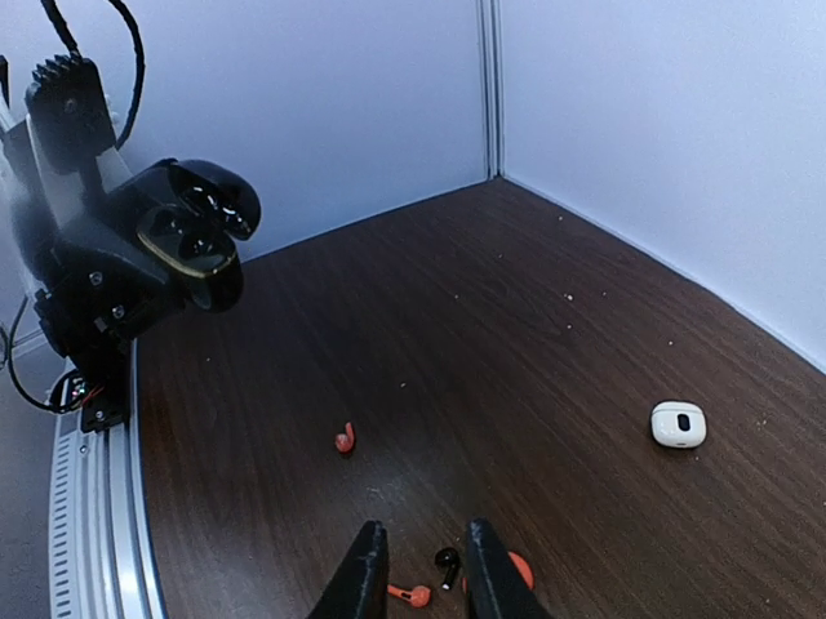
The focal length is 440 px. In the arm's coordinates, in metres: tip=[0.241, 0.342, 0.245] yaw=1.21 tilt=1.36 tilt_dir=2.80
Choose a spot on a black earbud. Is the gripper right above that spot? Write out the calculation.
Black earbud: at (448, 560)
Where the gripper would land: below the picture
Offset right in the picture: about -0.001 m
Offset up in the picture: about 0.079 m
Picture right, in the arm's axes = (cos(yaw), sin(yaw)) = (cos(1.21), sin(1.21)) = (0.353, 0.936)
Picture up, in the arm's axes = (-sin(yaw), cos(yaw)) = (-0.936, 0.353)
Move = offset right * picture right + offset up * picture up = -0.001 * (0.353, 0.936) + 0.079 * (-0.936, 0.353) = (-0.074, 0.027) m
New position = tip + move = (0.241, 0.342) + (-0.074, 0.027) = (0.167, 0.369) m
Distance to move = sqrt((-0.074)^2 + 0.027^2) = 0.079 m
Lined up (within 0.02 m)? 0.079 >= 0.02, so no
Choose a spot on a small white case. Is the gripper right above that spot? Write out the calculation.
Small white case: at (678, 422)
Where the gripper would land: below the picture
Offset right in the picture: about 0.212 m
Offset up in the picture: about 0.167 m
Picture right, in the arm's axes = (cos(yaw), sin(yaw)) = (cos(1.21), sin(1.21)) = (0.353, 0.936)
Picture up, in the arm's axes = (-sin(yaw), cos(yaw)) = (-0.936, 0.353)
Move = offset right * picture right + offset up * picture up = 0.212 * (0.353, 0.936) + 0.167 * (-0.936, 0.353) = (-0.081, 0.257) m
New position = tip + move = (0.241, 0.342) + (-0.081, 0.257) = (0.160, 0.599) m
Distance to move = sqrt((-0.081)^2 + 0.257^2) = 0.269 m
Lined up (within 0.02 m)? 0.269 >= 0.02, so no
